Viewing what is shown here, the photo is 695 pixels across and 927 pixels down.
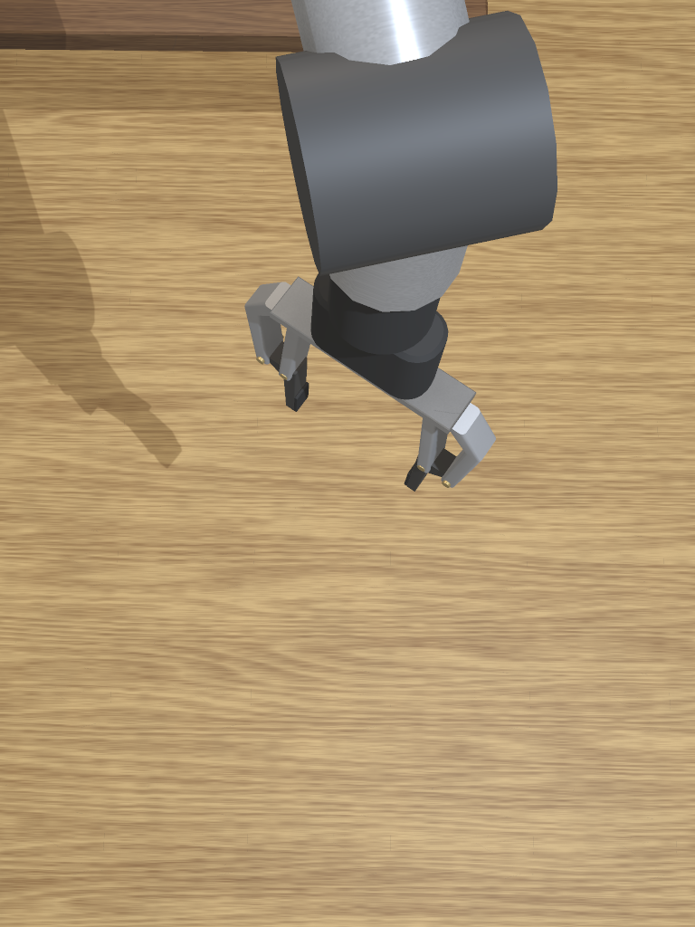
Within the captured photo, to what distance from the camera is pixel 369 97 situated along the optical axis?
0.360 metres

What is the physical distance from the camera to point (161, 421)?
162.1 centimetres

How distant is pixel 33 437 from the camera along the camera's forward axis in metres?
1.616

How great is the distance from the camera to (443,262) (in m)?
0.425

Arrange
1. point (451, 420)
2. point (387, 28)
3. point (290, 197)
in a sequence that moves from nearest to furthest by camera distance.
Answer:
point (387, 28) → point (451, 420) → point (290, 197)

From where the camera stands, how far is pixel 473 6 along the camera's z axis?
3.544ft

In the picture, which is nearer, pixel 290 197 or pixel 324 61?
pixel 324 61

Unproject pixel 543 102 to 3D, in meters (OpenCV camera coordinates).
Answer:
(0.058, -0.107, 0.362)

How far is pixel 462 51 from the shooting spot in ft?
1.198

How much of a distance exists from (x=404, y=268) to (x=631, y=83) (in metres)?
1.440

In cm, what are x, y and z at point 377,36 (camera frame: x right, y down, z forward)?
(0.9, -12.7, 36.3)

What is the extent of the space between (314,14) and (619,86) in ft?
4.802

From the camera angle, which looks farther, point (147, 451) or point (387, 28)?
point (147, 451)

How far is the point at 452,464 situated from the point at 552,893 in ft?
3.474

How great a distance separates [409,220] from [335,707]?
1.234 meters

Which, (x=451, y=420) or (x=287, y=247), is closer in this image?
(x=451, y=420)

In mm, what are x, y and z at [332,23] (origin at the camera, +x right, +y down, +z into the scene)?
(-5, -133, 368)

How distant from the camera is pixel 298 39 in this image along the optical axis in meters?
1.080

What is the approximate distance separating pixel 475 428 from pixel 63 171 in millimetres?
1285

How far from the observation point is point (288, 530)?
5.221ft

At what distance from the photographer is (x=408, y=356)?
50.5 centimetres

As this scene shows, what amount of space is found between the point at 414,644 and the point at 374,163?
1245mm

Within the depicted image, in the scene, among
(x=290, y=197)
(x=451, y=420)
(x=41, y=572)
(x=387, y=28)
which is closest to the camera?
(x=387, y=28)
